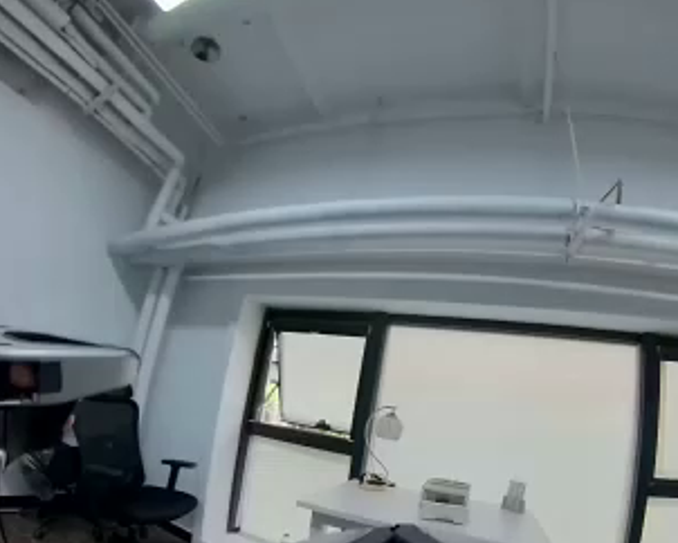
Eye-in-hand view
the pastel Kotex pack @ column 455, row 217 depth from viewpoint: Can't see any pastel Kotex pack.
table (x, y): column 360, row 512
